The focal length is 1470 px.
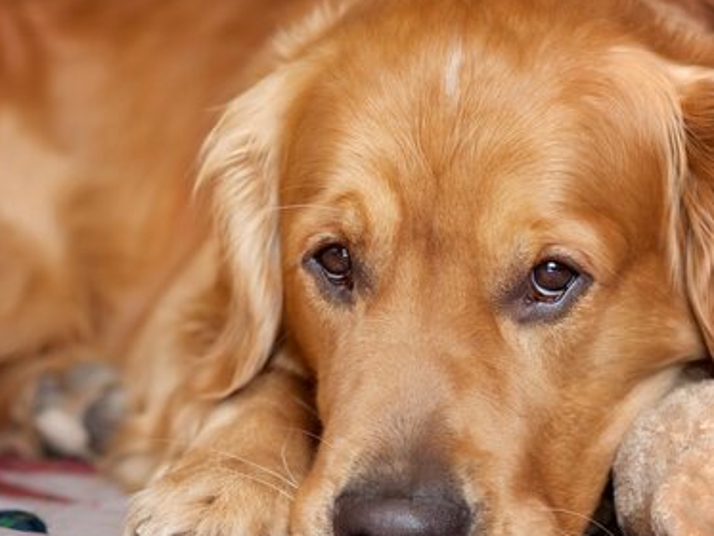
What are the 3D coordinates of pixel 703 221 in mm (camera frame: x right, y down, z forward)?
(659, -89, 2793)

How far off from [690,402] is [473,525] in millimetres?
466

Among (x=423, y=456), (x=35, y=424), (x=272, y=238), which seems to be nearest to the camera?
(x=423, y=456)

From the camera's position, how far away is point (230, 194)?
325cm

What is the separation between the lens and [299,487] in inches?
101

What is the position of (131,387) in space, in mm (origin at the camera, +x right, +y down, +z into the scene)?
(-587, 311, 3805)

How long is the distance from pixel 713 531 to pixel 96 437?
6.79 feet

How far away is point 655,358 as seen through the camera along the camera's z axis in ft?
9.01

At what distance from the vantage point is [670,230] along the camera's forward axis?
2.81m

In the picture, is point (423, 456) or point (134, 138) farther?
point (134, 138)

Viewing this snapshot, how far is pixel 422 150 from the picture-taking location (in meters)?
2.64

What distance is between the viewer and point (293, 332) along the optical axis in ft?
9.97

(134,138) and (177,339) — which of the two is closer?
(177,339)

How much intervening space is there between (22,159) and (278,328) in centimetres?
141

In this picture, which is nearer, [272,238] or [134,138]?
[272,238]

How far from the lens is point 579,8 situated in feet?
9.26

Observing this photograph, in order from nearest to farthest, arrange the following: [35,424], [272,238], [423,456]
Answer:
[423,456]
[272,238]
[35,424]

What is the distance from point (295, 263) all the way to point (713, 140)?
2.76ft

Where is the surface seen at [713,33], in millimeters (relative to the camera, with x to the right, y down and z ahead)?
(739, -487, 3049)

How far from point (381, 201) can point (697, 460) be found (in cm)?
74

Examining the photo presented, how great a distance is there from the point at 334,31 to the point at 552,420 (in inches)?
40.4

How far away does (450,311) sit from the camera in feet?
8.36

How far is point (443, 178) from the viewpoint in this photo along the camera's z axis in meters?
2.60
